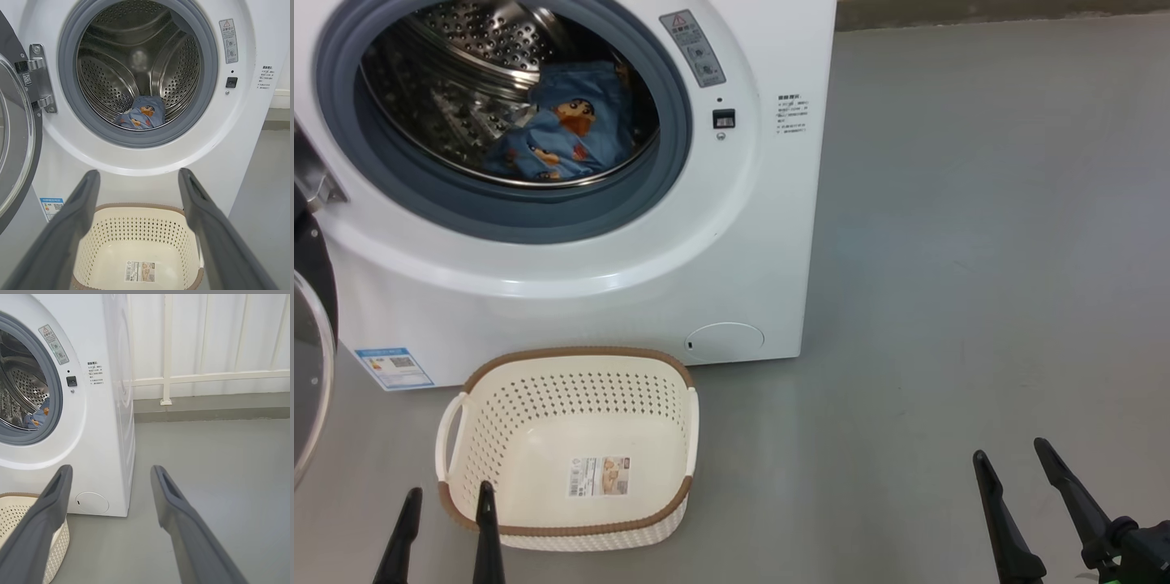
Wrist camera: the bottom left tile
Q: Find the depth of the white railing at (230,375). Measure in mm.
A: Close to 1175 mm.
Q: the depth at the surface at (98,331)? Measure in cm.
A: The surface at (98,331) sits about 34.7 cm away.
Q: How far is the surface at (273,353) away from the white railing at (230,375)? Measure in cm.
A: It comes to 24.4 cm.
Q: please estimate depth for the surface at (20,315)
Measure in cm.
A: Around 33.6 cm.
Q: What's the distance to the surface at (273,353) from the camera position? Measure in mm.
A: About 1171 mm from the camera.
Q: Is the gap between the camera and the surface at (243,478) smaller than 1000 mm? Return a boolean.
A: True
